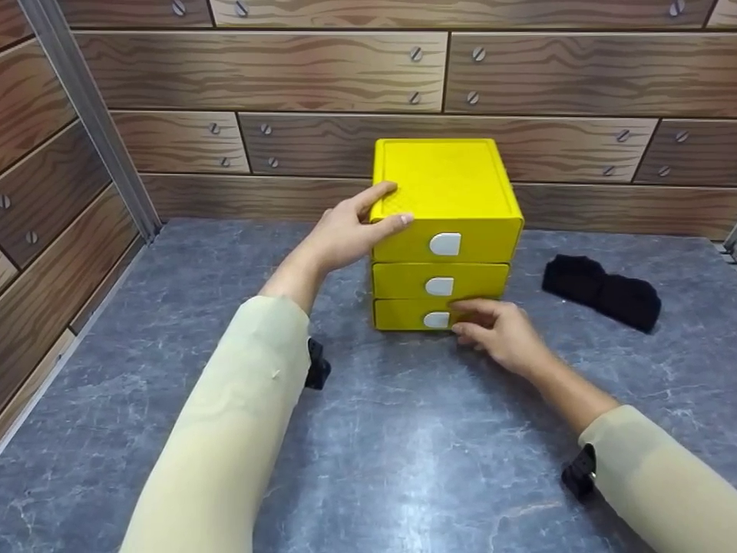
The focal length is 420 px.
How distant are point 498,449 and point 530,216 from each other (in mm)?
464

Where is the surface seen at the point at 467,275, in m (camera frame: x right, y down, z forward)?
(0.134, -0.002, 0.562)

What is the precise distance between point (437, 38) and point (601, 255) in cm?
48.6

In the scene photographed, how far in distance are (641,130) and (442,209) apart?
16.79 inches

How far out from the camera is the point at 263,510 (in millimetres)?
491

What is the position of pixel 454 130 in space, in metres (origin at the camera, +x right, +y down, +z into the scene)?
(0.147, -0.250, 0.705)

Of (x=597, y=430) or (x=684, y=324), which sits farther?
(x=684, y=324)

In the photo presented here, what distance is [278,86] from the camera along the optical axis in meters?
0.684

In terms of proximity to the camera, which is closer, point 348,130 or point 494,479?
point 494,479

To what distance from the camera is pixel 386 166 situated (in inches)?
23.18

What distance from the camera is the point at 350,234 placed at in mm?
467

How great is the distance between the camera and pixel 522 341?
51.5cm

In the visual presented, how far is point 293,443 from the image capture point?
1.790 ft

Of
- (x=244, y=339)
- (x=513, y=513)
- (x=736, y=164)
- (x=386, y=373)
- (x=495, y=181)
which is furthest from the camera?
(x=736, y=164)

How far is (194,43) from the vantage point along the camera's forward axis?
64.3cm

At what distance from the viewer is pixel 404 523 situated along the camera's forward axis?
475 mm

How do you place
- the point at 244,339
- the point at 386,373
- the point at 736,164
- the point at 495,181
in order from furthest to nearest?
the point at 736,164
the point at 386,373
the point at 495,181
the point at 244,339

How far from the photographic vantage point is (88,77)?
2.276ft

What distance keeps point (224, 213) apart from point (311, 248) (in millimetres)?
495

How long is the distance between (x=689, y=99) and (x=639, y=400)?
0.467 meters

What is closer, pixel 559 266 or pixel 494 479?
pixel 494 479

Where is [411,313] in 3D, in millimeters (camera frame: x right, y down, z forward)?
(65, 55, 624)

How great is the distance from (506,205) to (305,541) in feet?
1.483
